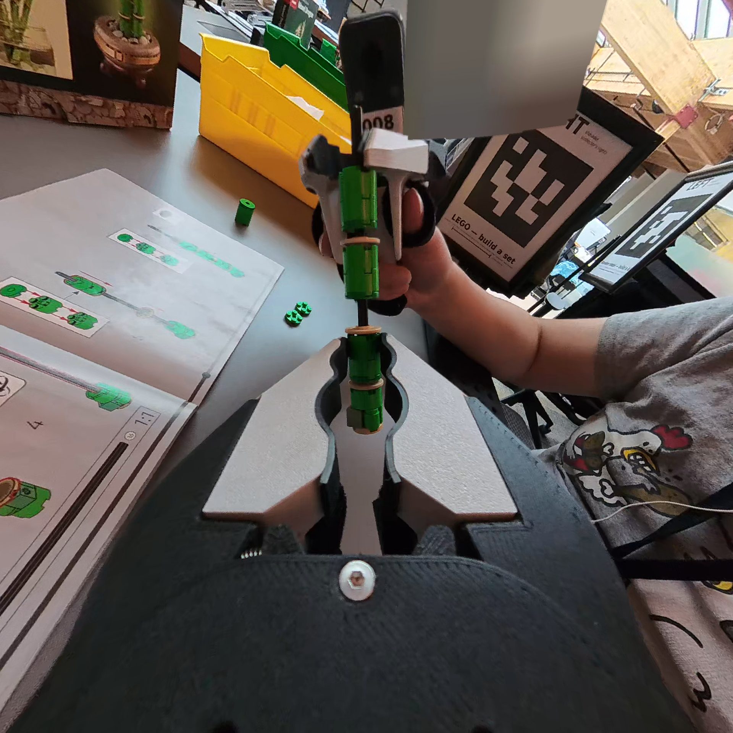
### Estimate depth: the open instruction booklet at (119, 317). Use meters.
Around 0.201m.

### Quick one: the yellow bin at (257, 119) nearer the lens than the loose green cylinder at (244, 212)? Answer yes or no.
no

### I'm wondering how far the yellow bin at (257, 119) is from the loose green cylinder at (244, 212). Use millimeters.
approx 161mm

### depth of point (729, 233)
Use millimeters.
Point (729, 233) sits about 4567mm away.

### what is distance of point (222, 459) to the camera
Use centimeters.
Point (222, 459) sits about 7.6cm away.

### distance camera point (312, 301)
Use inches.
13.1in from the camera.

